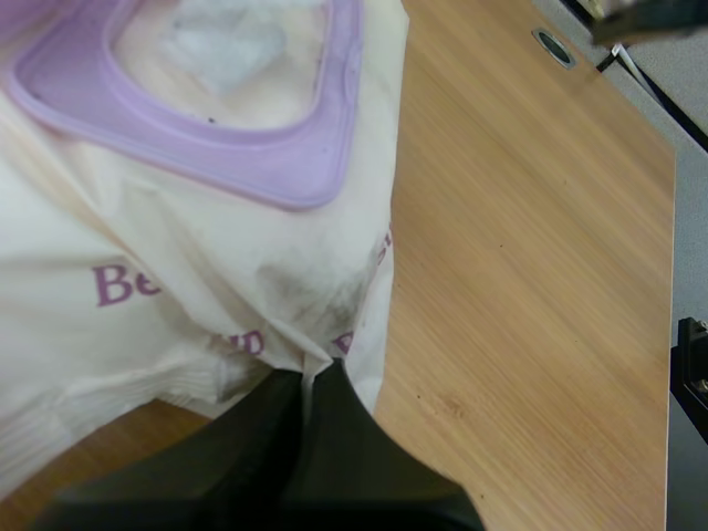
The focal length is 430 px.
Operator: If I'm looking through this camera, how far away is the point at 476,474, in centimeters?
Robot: 17.1 centimeters
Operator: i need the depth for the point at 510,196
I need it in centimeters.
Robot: 29.4 centimeters
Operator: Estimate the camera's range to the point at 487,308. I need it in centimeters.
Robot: 22.4 centimeters
